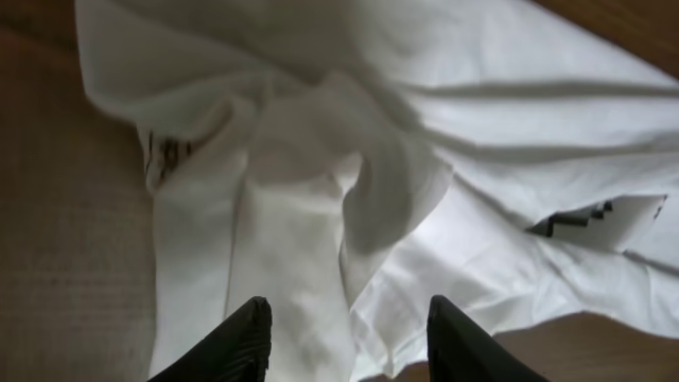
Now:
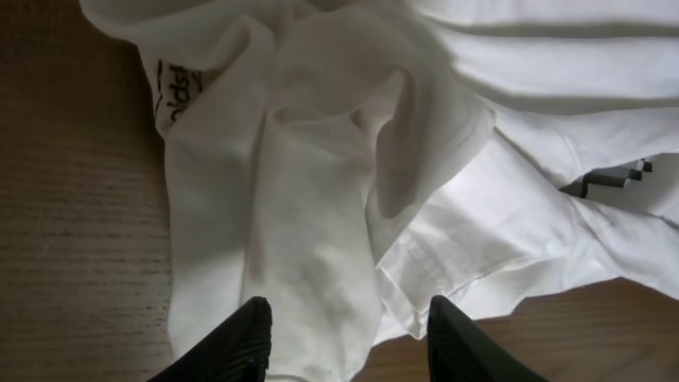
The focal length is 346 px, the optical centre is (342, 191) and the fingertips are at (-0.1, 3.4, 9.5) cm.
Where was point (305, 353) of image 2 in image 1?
out of view
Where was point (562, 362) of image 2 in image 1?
out of view
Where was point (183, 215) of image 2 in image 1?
[168, 263]
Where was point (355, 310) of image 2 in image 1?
[330, 352]
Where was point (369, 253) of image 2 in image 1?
[343, 297]
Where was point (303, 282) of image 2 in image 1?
[280, 328]
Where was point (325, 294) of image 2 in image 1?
[300, 338]
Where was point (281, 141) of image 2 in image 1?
[259, 200]
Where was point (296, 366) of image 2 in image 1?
out of view
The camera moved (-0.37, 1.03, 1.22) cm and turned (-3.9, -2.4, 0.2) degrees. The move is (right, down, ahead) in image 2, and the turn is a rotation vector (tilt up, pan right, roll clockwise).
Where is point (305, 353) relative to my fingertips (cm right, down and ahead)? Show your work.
Same point in image 1: out of view, so can't triangulate
Depth: about 15.0 cm
Right of the camera = (x - centre x) * depth / focal length = (305 - 342) * 15.0 / 346 = -1.6 cm
Down from the camera = (y - centre y) * depth / focal length = (353 - 191) * 15.0 / 346 = 7.0 cm
Offset = (right, down, depth) - fingertips = (-1.6, 7.0, 15.0) - (-0.1, 3.4, 9.5) = (-1.5, 3.6, 5.5) cm
If I closed now, would that point be between the fingertips? no
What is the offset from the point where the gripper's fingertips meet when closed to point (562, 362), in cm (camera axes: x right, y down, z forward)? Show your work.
Same point in image 1: out of view, so can't triangulate
Depth: about 25.1 cm
Right of the camera: about 16.2 cm
Down from the camera: about 12.6 cm
Offset = (right, down, depth) - fingertips = (16.2, 12.6, 25.1) - (-0.1, 3.4, 9.5) = (16.3, 9.2, 15.6) cm
If I closed now, would that point be between the fingertips? no
